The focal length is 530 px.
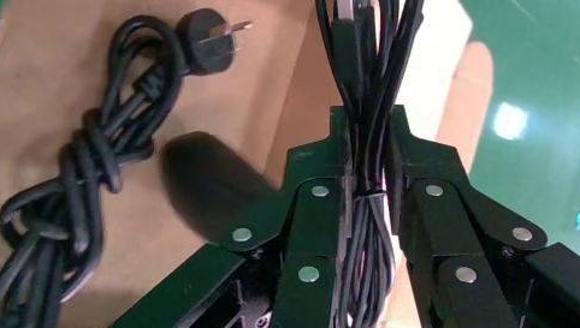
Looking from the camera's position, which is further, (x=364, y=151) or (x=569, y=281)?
(x=364, y=151)

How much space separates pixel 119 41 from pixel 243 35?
3.08 inches

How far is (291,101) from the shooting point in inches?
13.78

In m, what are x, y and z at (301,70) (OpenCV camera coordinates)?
(0.008, -0.063, 0.349)

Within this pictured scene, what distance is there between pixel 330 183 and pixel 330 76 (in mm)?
233

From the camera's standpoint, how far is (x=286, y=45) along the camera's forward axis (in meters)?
0.342

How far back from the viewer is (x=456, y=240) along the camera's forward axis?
3.82 inches

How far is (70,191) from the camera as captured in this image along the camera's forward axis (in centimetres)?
23.8

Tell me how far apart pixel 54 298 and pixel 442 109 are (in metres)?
0.336

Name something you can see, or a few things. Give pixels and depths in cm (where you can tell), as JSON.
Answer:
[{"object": "open cardboard box", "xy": [64, 7], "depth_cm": 25.9}, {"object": "knotted power cord", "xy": [83, 186]}]

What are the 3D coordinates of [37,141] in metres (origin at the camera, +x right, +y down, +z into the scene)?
(-0.121, -0.012, 0.266)

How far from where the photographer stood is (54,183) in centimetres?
24.1

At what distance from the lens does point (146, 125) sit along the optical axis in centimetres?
26.9

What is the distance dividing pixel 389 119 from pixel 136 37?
184 millimetres

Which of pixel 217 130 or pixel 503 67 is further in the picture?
pixel 503 67

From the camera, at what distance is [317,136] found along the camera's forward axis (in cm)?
34.3

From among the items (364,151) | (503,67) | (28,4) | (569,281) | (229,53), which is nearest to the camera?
(569,281)

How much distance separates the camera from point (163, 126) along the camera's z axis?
303 millimetres
